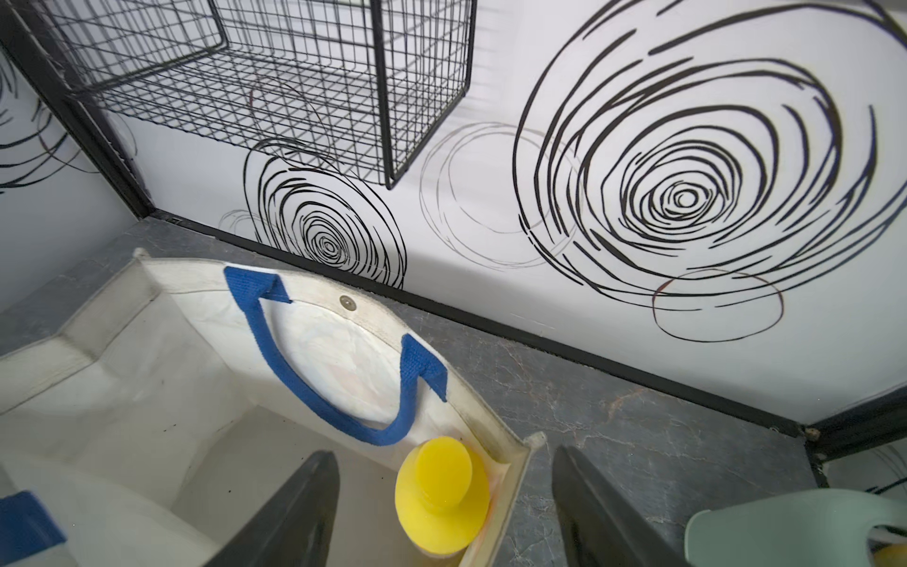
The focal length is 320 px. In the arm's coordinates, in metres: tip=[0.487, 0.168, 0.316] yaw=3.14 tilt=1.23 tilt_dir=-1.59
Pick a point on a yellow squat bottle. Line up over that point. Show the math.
Yellow squat bottle: pixel (442, 497)
Going straight down, the gripper lands at: (439, 513)
Error right in the image ~ 0.001 m
Error up in the image ~ 0.005 m
Image right, in the arm's axes = (cos(yaw), sin(yaw)) = (cos(3.14), sin(3.14)) = (-1.000, 0.002)
Image up, in the arm's axes = (-sin(yaw), cos(yaw)) = (-0.002, -1.000)
Move = error right * image right + error up * image up = 0.001 * (-1.000, 0.002) + 0.005 * (-0.002, -1.000) = (-0.001, -0.005) m
Goal = tip + move = (0.487, 0.168) + (-0.001, -0.005) = (0.486, 0.163) m
Distance to move = sqrt((-0.001)**2 + (-0.005)**2) = 0.005 m
Already lined up (within 0.02 m)? 0.005 < 0.02, so yes
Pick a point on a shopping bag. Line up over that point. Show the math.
Shopping bag: pixel (215, 369)
Going straight down, the gripper lands at: (439, 513)
Error right in the image ~ -0.221 m
Error up in the image ~ 0.130 m
Image right, in the arm's axes = (cos(yaw), sin(yaw)) = (cos(3.14), sin(3.14)) = (-1.000, 0.002)
Image up, in the arm's axes = (-sin(yaw), cos(yaw)) = (-0.002, -1.000)
Move = error right * image right + error up * image up = -0.221 * (-1.000, 0.002) + 0.130 * (-0.002, -1.000) = (0.221, -0.130) m
Goal = tip + move = (0.487, 0.168) + (0.221, -0.130) = (0.708, 0.038) m
Distance to move = sqrt(0.221**2 + (-0.130)**2) = 0.256 m
Already lined up (within 0.02 m)? 0.256 >= 0.02, so no
